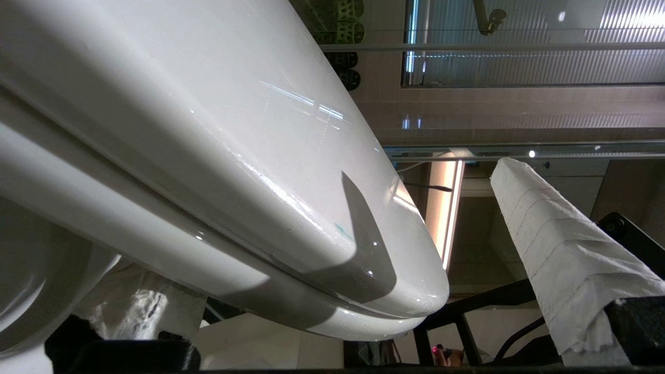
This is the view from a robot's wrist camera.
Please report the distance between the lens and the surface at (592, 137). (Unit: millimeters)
Estimated at 1248 millimeters.

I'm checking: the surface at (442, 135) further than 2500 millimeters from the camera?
No

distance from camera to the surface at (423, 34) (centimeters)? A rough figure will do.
Around 168 centimeters.

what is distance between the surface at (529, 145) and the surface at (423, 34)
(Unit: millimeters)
Estimated: 815 millimeters.

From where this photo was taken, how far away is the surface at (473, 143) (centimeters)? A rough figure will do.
125 centimeters.

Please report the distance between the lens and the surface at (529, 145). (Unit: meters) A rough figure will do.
1.21 meters.

